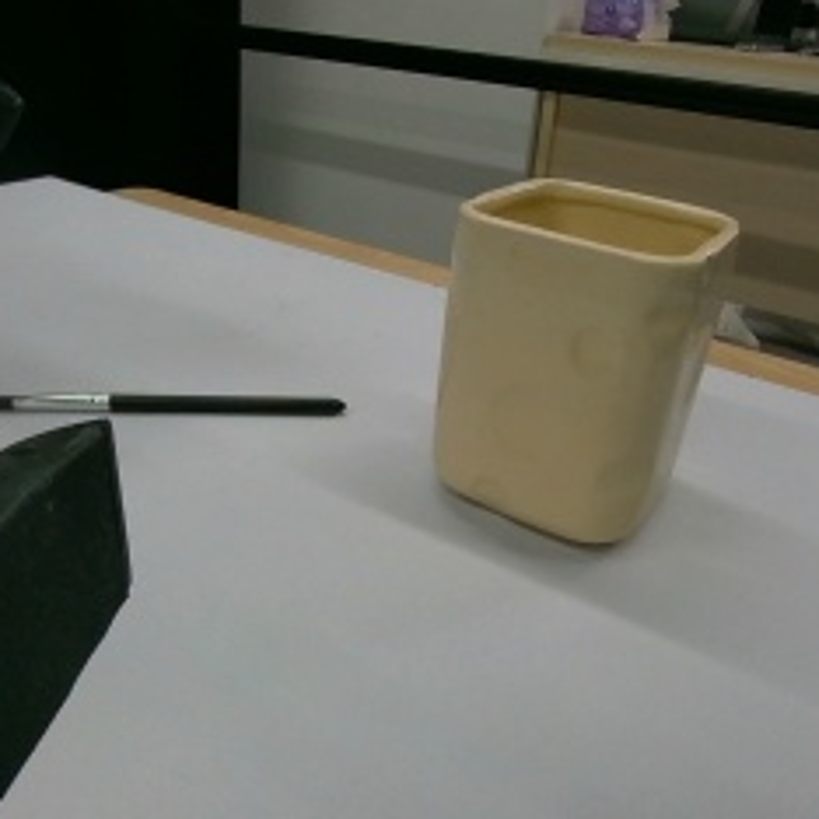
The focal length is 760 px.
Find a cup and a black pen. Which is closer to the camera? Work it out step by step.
Cup: pixel (589, 264), depth ≈ 22.2 cm
Black pen: pixel (309, 407), depth ≈ 34.0 cm
Depths: 22.2 < 34.0
Closer: cup
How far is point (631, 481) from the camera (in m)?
0.253
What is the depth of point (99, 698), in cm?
20.0
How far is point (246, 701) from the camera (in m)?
0.202
